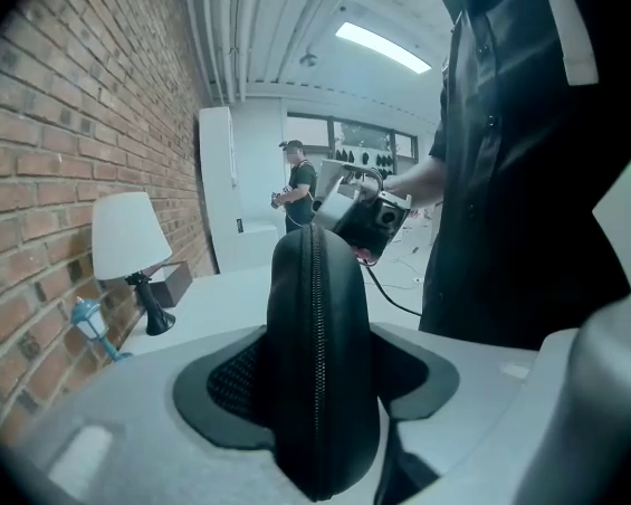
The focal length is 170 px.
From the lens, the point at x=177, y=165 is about 0.80 meters away.
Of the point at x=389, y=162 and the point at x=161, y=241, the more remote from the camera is the point at x=389, y=162.
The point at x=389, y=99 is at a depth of 2.32 meters.
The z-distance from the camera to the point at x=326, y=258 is 0.10 meters.
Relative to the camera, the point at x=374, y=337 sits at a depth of 0.09 meters.
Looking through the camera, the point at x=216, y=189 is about 1.25 meters away.
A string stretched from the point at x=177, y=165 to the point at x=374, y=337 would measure 1.28 meters.
